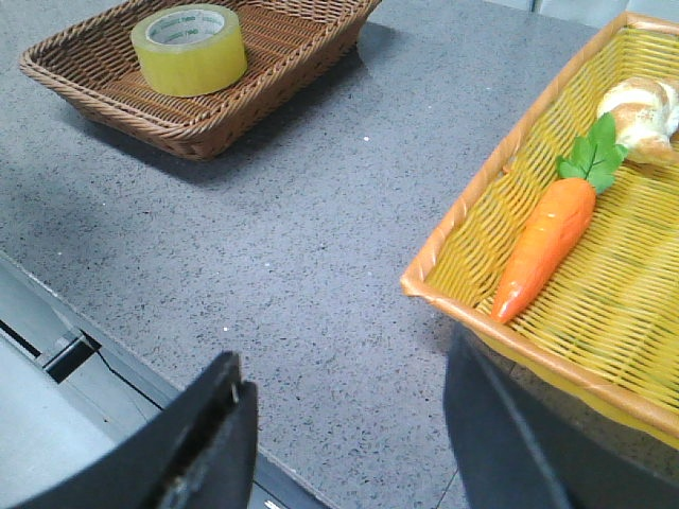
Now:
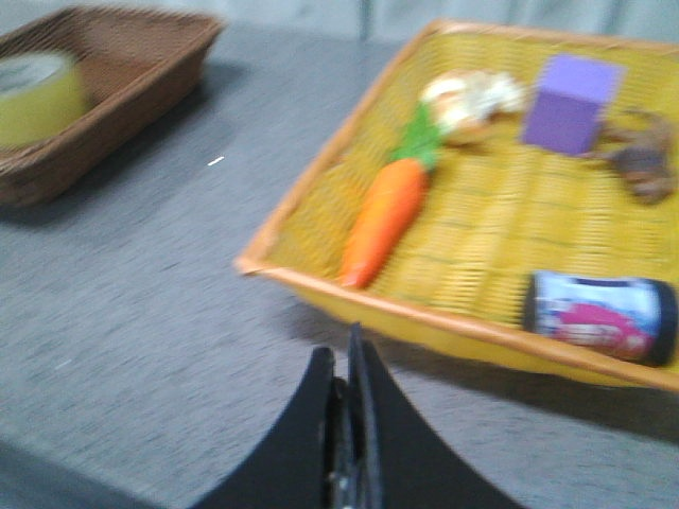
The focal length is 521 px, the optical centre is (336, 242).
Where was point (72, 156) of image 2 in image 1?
[241, 120]
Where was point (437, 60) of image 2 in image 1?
[626, 61]
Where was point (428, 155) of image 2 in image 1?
[601, 175]
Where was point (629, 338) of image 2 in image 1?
out of view
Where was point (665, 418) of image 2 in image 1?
out of view
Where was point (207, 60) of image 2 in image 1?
[364, 17]
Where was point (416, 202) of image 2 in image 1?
[583, 226]
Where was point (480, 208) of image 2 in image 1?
[649, 243]
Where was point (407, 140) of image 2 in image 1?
[582, 155]
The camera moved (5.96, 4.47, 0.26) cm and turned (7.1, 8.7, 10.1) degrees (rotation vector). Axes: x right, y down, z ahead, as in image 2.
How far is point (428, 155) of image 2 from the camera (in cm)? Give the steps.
Same point in image 1: (601, 175)
Lens distortion: small
With the camera's turn undone = (601, 175) rotated by (-7.1, -8.7, -10.1) degrees = (497, 206)
Shift in x = 497 - 428 = 69 px
Pixels from centre = 497 - 336 = 161 px
Depth = (focal length · move right - pixels from centre · move ahead) / shift = (521 · 5.96 - 161 · 0.26) / 69 = (3105.16 - 41.86) / 69 = 3063.3 / 69 = 44.4 cm
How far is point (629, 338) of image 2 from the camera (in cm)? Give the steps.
Same point in image 1: out of view, so can't triangulate
Depth ≈ 28.8 cm
